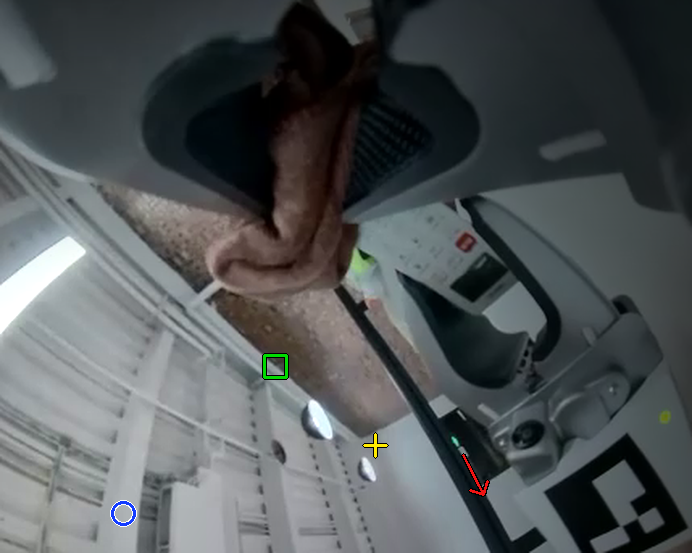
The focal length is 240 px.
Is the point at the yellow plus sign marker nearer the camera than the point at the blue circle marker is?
No
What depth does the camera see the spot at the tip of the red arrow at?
1.9 feet
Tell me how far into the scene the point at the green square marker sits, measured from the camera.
11.6 feet
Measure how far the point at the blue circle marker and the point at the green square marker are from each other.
9.6 feet
